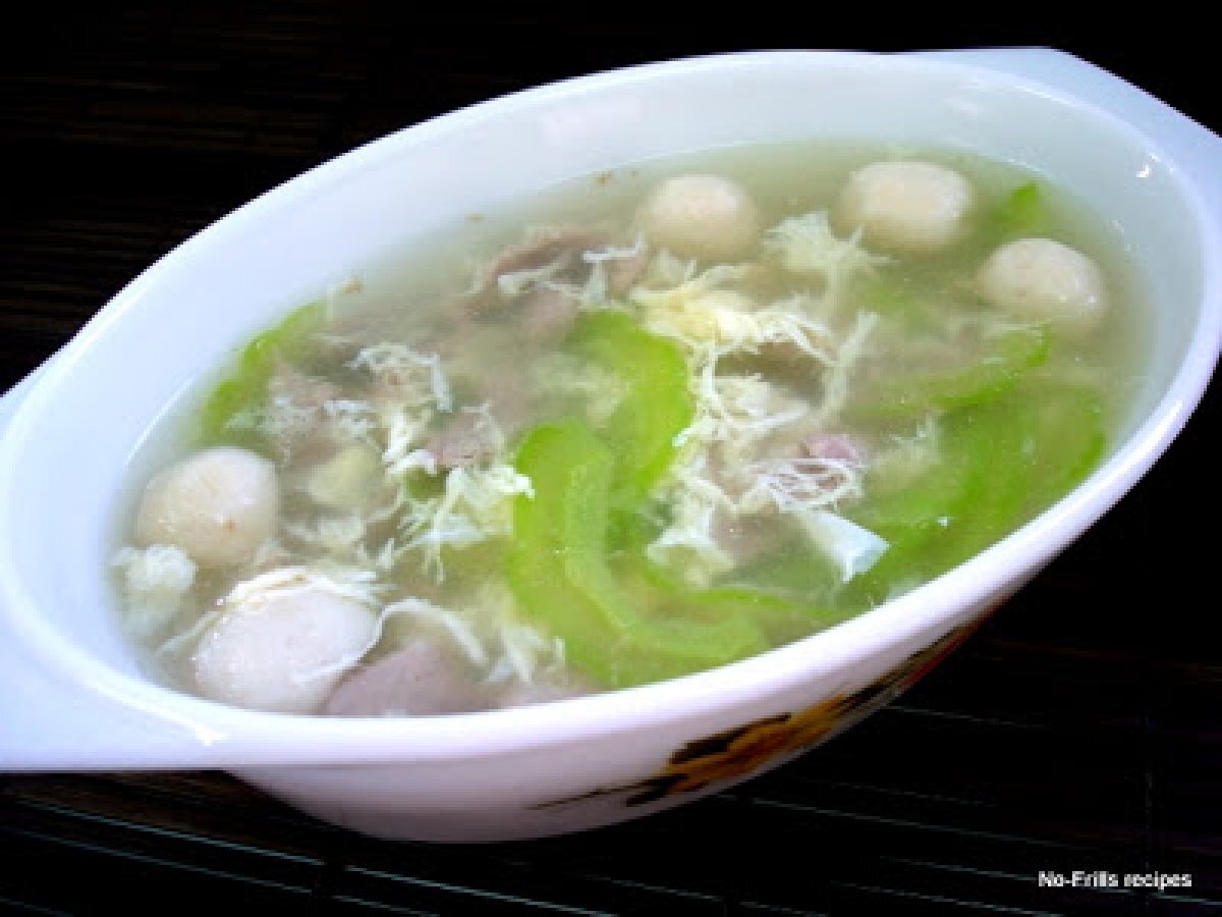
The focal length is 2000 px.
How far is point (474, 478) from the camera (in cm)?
37.1
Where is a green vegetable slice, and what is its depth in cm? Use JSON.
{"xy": [591, 580], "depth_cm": 34.6}
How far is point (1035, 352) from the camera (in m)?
0.387
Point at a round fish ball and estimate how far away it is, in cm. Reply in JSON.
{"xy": [283, 649], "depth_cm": 33.7}
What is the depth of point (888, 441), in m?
0.376
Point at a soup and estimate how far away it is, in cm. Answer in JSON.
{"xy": [633, 429], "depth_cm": 37.8}
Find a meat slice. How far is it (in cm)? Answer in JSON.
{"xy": [411, 684], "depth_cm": 33.5}
